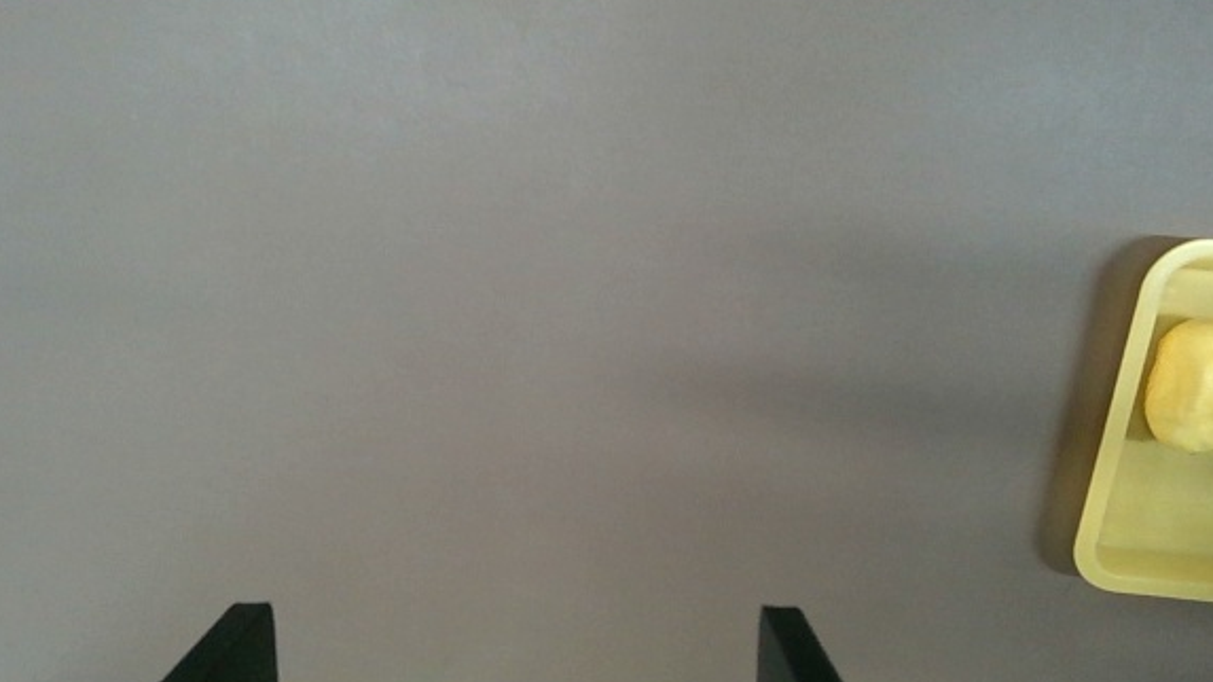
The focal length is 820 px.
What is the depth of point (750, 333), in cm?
59.8
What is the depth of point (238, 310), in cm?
63.2
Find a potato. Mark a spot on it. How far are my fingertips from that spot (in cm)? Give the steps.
Where the fingertips would meet: at (518, 660), depth ≈ 16.4 cm
Potato: at (1195, 373), depth ≈ 53.9 cm
Forward = object depth − fingertip depth = 53.9 − 16.4 = 37.5 cm
Right of the fingertips ≈ 42.5 cm
Down from the fingertips ≈ -4.6 cm
Total distance = √(forward² + right² + down²) = √(37.5² + 42.5² + (-4.6)²) = 56.9 cm
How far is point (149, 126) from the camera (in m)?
0.60
